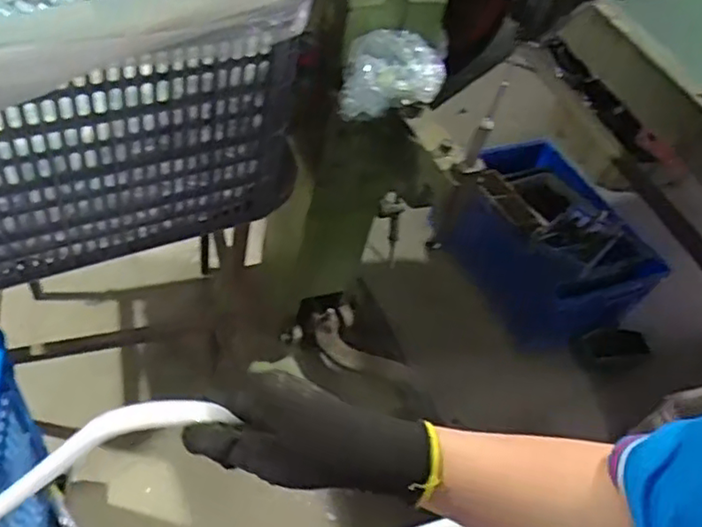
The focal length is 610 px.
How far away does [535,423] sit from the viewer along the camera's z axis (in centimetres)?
171.1

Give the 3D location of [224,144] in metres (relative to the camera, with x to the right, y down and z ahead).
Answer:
(-0.182, -0.170, 0.843)

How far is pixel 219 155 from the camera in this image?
2.808 ft

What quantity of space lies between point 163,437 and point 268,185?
719 millimetres

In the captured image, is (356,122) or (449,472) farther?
(356,122)

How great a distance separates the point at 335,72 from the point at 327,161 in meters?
0.195

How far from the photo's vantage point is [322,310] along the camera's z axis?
5.182 ft

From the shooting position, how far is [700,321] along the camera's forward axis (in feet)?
6.614

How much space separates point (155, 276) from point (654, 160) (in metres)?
1.830

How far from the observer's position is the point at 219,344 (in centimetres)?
161.8

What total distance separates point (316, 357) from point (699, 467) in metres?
1.237

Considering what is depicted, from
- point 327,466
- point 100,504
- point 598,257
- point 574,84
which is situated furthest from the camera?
point 574,84

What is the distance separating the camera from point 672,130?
1.138 m

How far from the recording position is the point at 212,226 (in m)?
0.991

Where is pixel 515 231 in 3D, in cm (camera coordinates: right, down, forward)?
(45.0, -9.6, 179.0)

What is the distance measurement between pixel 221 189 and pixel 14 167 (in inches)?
12.17

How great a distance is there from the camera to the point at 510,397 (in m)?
1.677

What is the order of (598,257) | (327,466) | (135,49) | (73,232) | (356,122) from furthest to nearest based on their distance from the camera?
1. (598,257)
2. (356,122)
3. (73,232)
4. (135,49)
5. (327,466)

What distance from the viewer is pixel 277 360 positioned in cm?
159.9

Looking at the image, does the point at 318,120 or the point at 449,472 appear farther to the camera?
the point at 318,120

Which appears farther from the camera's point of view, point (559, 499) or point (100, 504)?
point (100, 504)

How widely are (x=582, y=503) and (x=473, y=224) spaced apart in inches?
51.14

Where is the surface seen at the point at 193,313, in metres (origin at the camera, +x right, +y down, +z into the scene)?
(-0.478, 0.147, 1.808)
